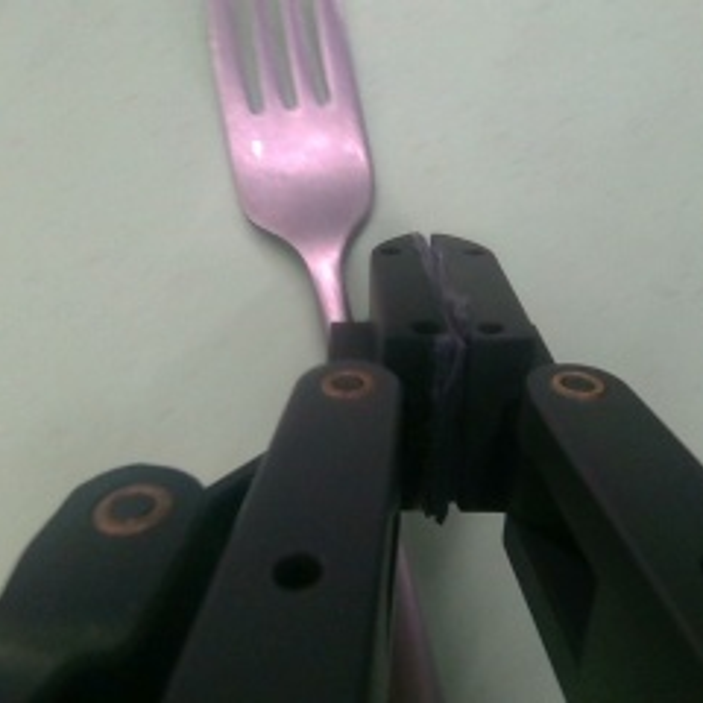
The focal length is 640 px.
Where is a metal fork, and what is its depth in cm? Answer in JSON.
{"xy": [294, 133], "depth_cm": 11.6}
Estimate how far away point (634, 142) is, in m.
0.12
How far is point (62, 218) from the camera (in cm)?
11.0
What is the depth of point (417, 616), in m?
0.11
